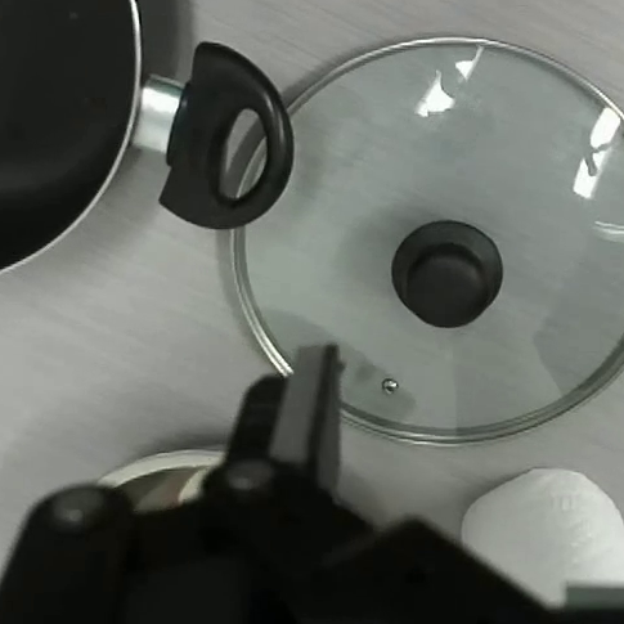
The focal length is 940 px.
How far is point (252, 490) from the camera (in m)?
0.11
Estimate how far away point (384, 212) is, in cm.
53.7
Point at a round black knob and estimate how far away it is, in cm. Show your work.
Pixel: (445, 264)
Endpoints: (410, 309), (485, 234)
Size in pixels = sqrt((485 - 410)**2 + (309 - 234)**2) = 106 px
Real size ~ 5.7 cm
Depth = focal length * real size / size in pixels = 940 * 5.7 / 106 = 50.5 cm
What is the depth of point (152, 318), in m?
0.57
